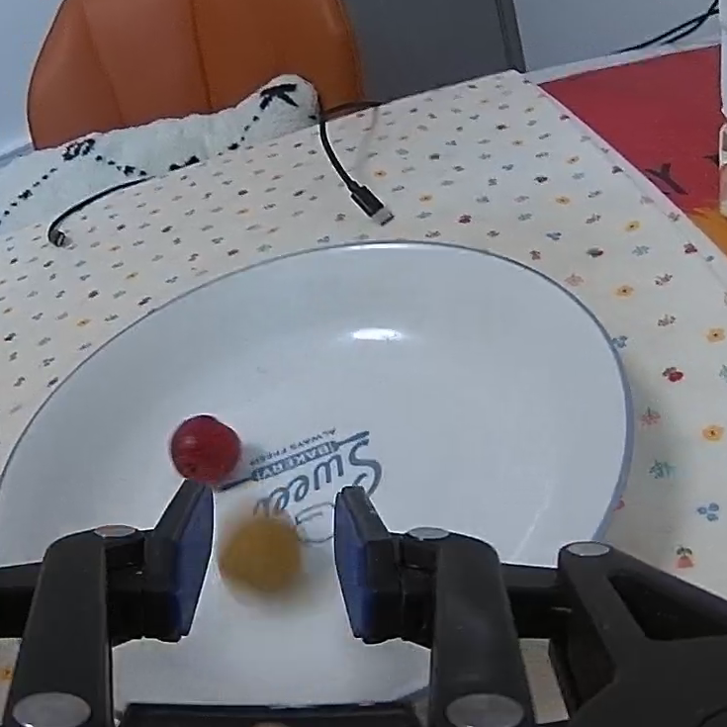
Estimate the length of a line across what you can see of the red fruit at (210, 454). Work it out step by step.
Actual size ≈ 2.5 cm
Endpoints: (175, 430), (233, 470)
Size in the image = sqrt((233 - 175)^2 + (470 - 430)^2) = 70 px
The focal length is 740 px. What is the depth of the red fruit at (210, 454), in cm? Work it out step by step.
Distance from the camera = focal length * actual size / size in the image = 740 * 2.5 / 70 = 26.4 cm
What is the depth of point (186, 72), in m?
0.951
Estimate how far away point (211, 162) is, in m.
0.560
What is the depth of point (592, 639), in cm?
6.8
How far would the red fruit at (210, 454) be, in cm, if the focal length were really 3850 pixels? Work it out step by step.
Distance from the camera = focal length * actual size / size in the image = 3850 * 2.5 / 70 = 137.5 cm
